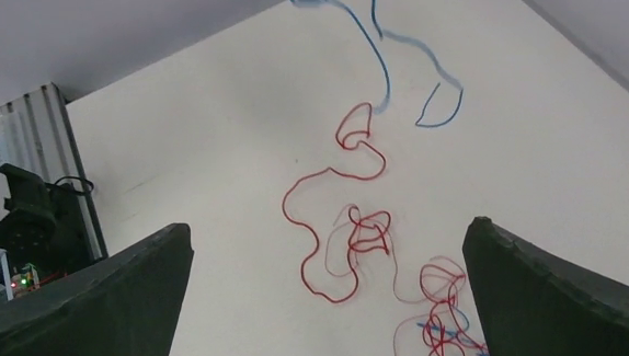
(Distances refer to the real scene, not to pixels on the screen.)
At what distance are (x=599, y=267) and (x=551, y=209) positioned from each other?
3.22 inches

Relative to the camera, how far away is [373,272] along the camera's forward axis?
1.807ft

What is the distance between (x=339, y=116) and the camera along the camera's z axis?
0.66 m

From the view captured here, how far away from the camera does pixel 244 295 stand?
56.3 centimetres

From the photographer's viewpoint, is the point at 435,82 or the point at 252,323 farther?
the point at 435,82

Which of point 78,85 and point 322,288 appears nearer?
point 322,288

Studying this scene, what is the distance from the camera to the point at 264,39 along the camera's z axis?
746 mm

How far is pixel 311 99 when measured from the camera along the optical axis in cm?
67.9

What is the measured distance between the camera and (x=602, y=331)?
7.3 centimetres

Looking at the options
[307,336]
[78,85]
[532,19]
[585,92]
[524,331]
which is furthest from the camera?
[78,85]

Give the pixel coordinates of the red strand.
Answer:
[316,238]

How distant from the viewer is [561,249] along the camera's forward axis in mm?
527

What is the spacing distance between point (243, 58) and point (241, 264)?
33.2cm

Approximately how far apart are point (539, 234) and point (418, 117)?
217mm

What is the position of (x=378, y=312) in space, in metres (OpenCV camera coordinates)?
(0.072, 0.151, 0.529)

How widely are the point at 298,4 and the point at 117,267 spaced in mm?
738

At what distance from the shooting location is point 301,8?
2.518ft

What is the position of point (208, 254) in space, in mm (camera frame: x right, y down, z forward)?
(-134, 96, 595)
